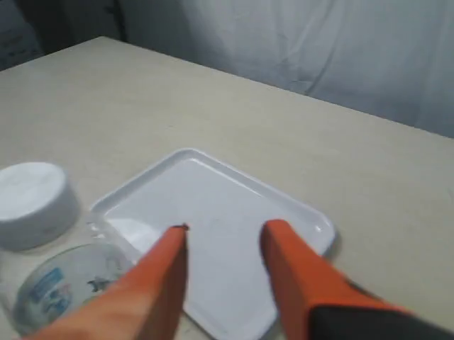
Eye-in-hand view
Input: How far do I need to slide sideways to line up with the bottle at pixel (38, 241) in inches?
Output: Left: 3.3 in
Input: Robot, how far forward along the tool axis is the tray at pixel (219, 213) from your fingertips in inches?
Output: 11.3 in
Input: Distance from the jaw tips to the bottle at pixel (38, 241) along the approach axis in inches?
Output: 1.3 in
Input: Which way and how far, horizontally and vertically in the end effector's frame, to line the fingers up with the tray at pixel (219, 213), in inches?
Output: Left: 0.3 in, down: 5.9 in
